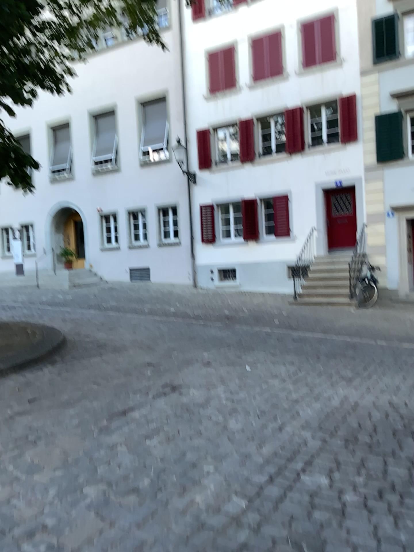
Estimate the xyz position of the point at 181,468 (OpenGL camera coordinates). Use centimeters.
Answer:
(-16, -125, -291)

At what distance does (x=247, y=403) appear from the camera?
429cm

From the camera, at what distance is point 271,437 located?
347 cm

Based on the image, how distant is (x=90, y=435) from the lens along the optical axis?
3.42 m

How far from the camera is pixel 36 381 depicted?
4770mm

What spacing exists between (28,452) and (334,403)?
8.90 feet

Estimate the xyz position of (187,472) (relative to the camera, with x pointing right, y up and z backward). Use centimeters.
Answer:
(-11, -125, -285)

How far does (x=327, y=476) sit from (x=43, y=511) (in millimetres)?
1662

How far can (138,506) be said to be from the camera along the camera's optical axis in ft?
8.02

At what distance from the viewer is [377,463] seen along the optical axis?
3.04 metres

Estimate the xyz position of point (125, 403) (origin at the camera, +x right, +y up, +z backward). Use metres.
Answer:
(-0.73, -1.21, -4.17)

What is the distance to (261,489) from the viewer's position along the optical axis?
2.66m

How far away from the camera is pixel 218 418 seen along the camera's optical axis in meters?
3.86

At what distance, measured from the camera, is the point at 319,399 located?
4473mm
